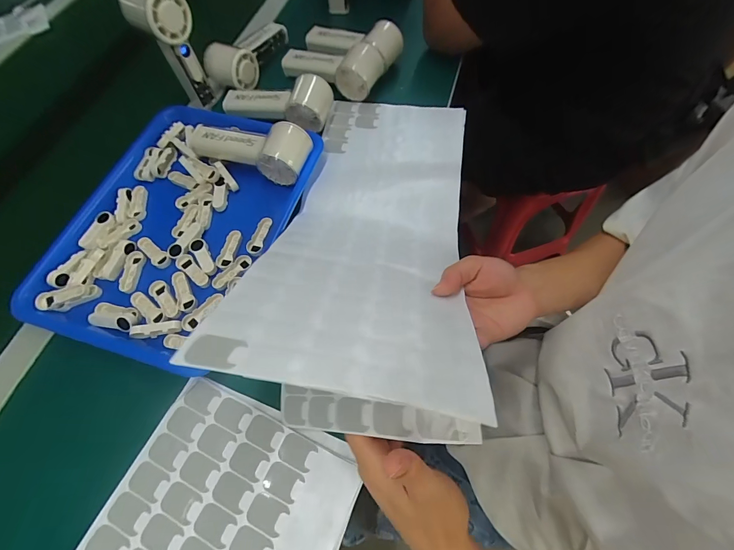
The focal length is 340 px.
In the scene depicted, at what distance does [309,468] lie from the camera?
0.31m

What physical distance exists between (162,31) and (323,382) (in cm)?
46.9

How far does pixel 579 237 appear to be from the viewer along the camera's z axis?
1050 millimetres

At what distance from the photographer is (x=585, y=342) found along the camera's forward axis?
31.0 centimetres

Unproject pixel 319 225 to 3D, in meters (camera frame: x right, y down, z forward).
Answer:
(-0.056, -0.059, 0.400)

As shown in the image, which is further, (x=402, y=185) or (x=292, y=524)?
(x=402, y=185)

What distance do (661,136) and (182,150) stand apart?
31.15 inches

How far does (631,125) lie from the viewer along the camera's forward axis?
1.964 ft

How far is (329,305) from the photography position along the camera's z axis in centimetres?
27.4

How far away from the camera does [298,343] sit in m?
0.23

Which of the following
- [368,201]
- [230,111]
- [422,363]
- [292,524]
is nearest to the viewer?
[422,363]

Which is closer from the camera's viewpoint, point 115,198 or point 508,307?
point 508,307

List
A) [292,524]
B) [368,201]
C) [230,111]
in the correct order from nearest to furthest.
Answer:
[292,524], [368,201], [230,111]

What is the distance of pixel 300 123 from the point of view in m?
0.47

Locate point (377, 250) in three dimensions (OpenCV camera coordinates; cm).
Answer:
(1.1, -2.7, 36.8)

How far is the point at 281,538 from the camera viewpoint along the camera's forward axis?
28.5 centimetres

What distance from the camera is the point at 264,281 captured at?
289mm

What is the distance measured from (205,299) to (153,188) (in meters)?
0.20

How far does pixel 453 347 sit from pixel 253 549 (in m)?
0.24

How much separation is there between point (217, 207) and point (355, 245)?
0.622 feet

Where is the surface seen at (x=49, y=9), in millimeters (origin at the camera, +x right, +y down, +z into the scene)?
(-760, -635, 814)

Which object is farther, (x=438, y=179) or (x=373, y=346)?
(x=438, y=179)

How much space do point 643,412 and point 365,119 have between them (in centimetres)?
45.9
